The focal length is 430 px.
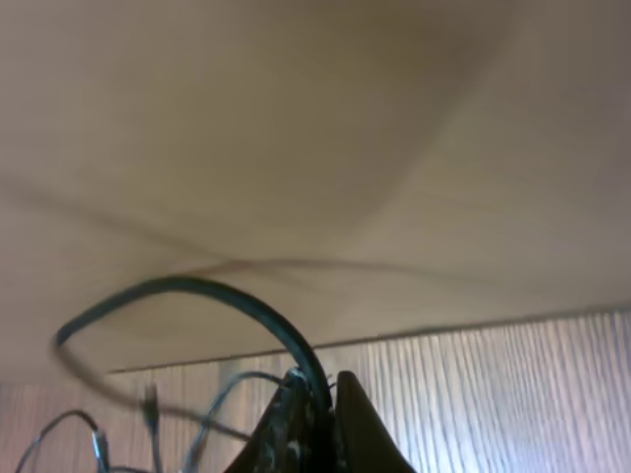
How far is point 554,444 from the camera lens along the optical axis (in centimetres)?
31.3

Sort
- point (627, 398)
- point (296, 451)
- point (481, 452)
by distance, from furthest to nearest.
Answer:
point (481, 452), point (627, 398), point (296, 451)

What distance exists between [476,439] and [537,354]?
8.4 cm

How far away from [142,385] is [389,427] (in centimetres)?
29.6

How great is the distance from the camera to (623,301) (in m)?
0.294

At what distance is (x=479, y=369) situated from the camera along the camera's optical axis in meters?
0.350

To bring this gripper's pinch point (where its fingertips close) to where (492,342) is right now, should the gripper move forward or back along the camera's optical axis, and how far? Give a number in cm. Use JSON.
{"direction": "forward", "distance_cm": 25.7}

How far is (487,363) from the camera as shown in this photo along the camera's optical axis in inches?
13.74

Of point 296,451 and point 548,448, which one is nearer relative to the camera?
point 296,451

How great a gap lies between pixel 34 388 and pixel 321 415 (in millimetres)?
652

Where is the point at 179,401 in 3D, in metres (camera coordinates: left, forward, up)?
(0.148, 0.472, -0.181)

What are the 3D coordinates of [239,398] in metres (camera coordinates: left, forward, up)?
(0.077, 0.441, -0.167)

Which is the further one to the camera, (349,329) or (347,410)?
(349,329)

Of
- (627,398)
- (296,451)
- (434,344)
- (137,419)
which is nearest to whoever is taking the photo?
(296,451)

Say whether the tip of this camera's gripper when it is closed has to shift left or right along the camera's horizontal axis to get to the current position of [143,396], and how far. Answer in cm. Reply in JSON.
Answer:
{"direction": "left", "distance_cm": 20.0}

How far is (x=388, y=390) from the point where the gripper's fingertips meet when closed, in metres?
0.308

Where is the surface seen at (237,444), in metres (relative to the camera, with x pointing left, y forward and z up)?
(0.078, 0.428, -0.208)

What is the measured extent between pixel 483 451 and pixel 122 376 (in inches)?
16.08

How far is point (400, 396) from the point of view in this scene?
14.65 inches

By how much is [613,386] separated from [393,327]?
167 mm

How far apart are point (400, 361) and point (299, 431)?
0.335 m

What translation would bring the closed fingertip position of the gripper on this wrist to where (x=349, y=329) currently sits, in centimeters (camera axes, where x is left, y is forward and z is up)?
(-2.3, 23.5, -3.7)

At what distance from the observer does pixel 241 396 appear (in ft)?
1.447

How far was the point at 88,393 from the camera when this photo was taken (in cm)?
53.4

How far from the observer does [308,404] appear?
2.94 inches

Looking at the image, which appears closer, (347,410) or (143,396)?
(347,410)

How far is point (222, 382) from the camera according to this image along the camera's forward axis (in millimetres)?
455
